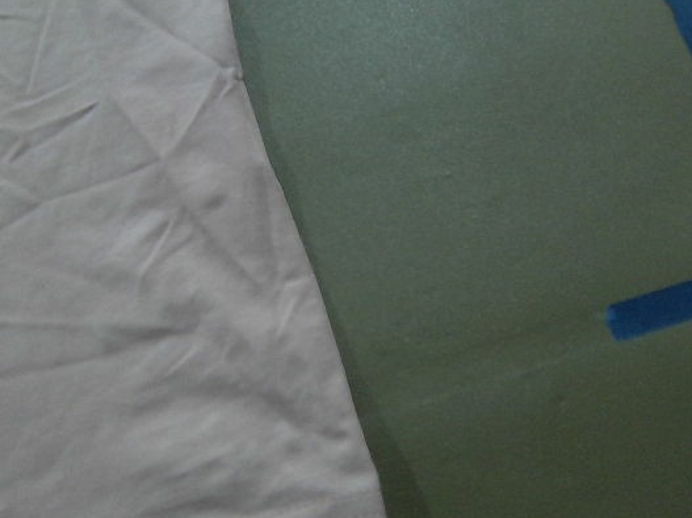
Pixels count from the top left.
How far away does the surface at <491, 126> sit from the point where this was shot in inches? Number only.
7.2
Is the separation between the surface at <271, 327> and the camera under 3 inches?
No.
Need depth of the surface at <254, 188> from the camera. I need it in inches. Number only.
7.3
